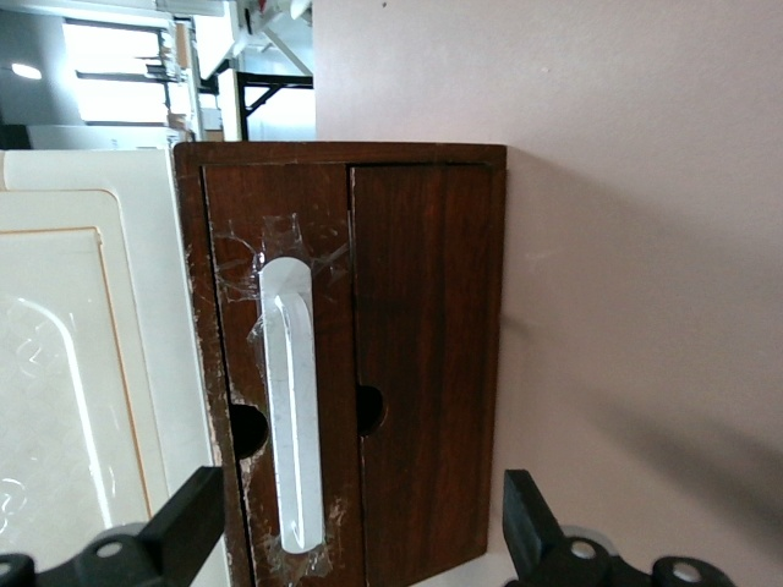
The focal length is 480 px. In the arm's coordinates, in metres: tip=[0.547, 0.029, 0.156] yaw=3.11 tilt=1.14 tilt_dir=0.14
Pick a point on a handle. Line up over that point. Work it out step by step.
Handle: pixel (284, 278)
Where the gripper would land: (675, 359)
Error right in the picture ~ -0.141 m
Error up in the picture ~ 0.027 m
Picture right, in the arm's axes = (cos(yaw), sin(yaw)) = (cos(3.11), sin(3.11)) = (-1.000, 0.032)
Picture up, in the arm's axes = (-sin(yaw), cos(yaw)) = (-0.032, -1.000)
Move = error right * picture right + error up * picture up = -0.141 * (-1.000, 0.032) + 0.027 * (-0.032, -1.000) = (0.140, -0.032) m
Goal = tip + move = (0.547, 0.029) + (0.140, -0.032) = (0.687, -0.003) m
Distance to move = sqrt(0.140**2 + (-0.032)**2) = 0.144 m
Lined up already (within 0.02 m)? 0.144 >= 0.02, so no
